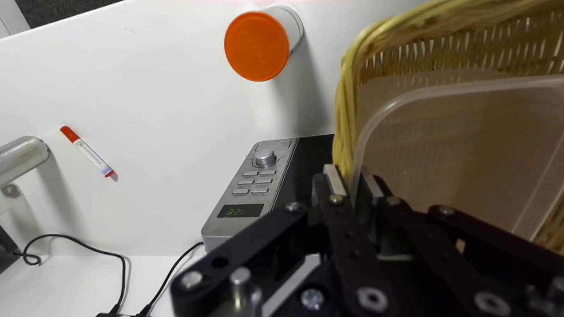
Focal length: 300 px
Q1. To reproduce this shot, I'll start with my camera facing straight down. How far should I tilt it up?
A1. around 32°

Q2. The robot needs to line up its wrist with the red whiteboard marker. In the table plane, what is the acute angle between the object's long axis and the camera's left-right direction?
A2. around 52°

